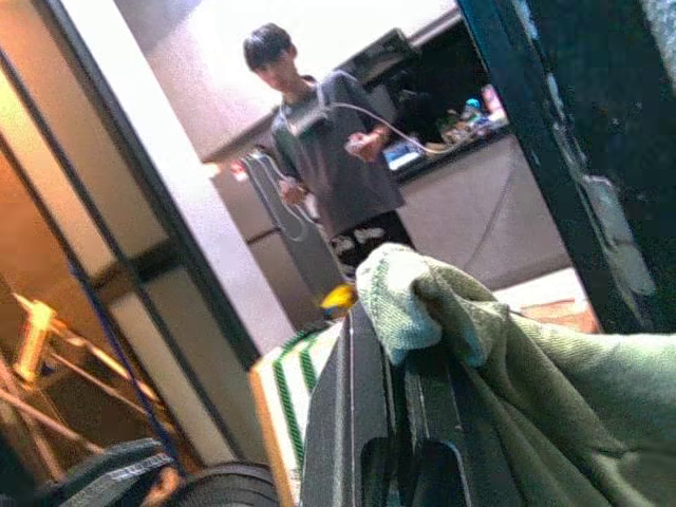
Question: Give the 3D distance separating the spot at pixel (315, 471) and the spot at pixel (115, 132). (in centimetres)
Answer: 124.9 centimetres

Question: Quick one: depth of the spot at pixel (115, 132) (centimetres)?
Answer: 112.5 centimetres

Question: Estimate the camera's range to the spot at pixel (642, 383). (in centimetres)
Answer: 9.1 centimetres

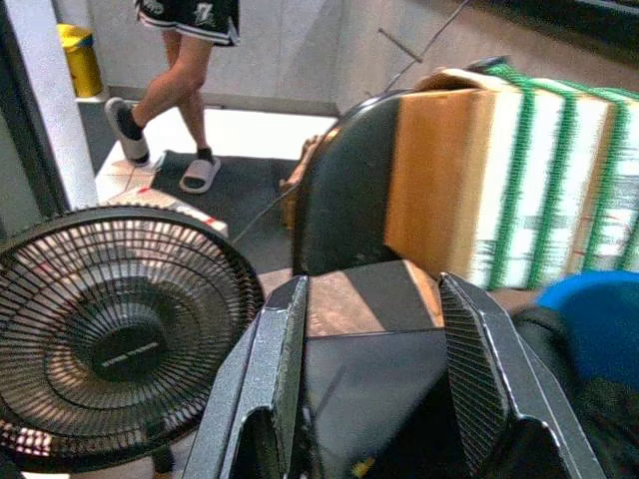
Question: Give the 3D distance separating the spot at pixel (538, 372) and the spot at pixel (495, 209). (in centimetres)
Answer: 28.1 centimetres

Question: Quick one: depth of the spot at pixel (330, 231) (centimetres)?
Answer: 41.5 centimetres

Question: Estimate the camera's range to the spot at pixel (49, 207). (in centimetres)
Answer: 90.6 centimetres

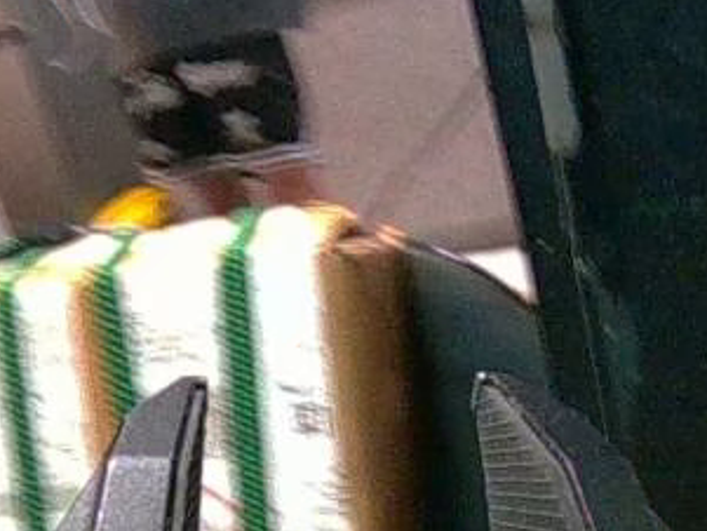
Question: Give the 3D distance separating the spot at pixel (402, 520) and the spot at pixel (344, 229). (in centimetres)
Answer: 12.6 centimetres

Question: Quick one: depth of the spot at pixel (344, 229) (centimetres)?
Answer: 40.2 centimetres

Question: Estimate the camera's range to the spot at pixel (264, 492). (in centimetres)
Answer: 38.4 centimetres

